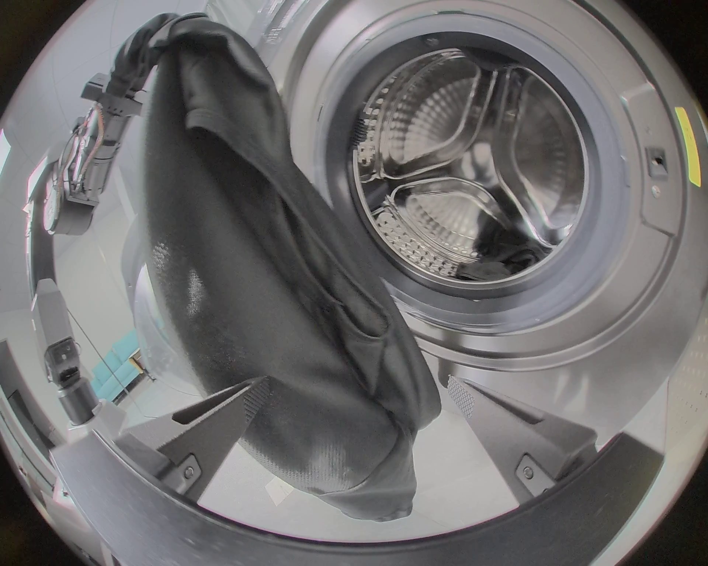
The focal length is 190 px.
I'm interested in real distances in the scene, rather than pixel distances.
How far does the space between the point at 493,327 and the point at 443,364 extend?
0.398ft

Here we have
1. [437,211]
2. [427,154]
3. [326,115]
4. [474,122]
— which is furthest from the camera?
[437,211]

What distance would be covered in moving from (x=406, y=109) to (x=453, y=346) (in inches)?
20.32

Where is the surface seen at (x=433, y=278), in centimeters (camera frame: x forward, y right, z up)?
(29.9, 12.7, 0.7)

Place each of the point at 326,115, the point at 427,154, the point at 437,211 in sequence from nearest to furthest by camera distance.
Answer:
the point at 326,115 < the point at 427,154 < the point at 437,211

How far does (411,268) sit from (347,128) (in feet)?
0.75

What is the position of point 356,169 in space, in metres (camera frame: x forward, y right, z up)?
(0.280, 0.001, 0.180)

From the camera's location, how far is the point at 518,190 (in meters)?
0.29

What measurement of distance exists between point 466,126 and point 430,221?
0.26 metres

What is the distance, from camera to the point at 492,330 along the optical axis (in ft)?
0.64

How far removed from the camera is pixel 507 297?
0.20m

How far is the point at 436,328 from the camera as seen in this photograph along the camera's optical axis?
278 millimetres

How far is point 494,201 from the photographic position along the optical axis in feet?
1.09

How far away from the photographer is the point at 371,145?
412 millimetres

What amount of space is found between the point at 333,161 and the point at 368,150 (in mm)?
259

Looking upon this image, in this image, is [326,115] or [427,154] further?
[427,154]

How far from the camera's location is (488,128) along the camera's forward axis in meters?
0.25

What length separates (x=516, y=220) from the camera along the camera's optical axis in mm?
327

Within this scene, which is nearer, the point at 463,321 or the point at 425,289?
the point at 463,321

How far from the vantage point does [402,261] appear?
12.60 inches

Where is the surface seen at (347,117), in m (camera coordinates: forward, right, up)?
(0.187, -0.010, 0.199)

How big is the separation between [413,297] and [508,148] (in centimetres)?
34.3

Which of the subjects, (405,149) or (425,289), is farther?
(405,149)
